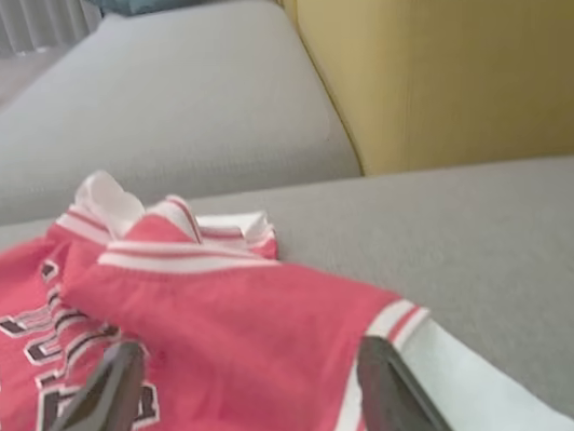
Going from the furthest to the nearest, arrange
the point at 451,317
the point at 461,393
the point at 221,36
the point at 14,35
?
1. the point at 14,35
2. the point at 221,36
3. the point at 451,317
4. the point at 461,393

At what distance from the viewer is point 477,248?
333 millimetres

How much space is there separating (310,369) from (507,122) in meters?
0.42

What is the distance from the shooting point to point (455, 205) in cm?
38.8

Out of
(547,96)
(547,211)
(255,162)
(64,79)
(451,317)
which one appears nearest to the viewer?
(451,317)

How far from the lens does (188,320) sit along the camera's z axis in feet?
0.75

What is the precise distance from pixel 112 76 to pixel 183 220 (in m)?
0.73

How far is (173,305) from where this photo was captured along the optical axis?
0.767 ft

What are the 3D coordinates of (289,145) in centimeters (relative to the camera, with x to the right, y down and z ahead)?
(0.2, -8.0, 65.1)

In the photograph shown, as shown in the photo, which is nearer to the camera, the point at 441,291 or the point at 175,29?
the point at 441,291

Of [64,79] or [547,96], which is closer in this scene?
[547,96]

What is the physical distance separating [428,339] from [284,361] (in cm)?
7.1

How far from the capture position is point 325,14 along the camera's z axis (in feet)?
3.04

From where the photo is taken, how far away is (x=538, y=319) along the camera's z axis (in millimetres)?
272

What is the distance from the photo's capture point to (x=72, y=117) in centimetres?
74.2

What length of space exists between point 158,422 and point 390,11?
46.4 cm

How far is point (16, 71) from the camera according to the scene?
3080mm

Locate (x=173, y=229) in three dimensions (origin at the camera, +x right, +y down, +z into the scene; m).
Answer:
(-0.057, 0.007, 0.266)

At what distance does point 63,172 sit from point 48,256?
311mm

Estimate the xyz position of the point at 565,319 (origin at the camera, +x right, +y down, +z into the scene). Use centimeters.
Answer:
(13.9, 5.2, 27.1)

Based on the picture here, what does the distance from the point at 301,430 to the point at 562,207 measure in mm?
262

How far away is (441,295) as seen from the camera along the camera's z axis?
294mm

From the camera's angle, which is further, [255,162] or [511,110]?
[255,162]
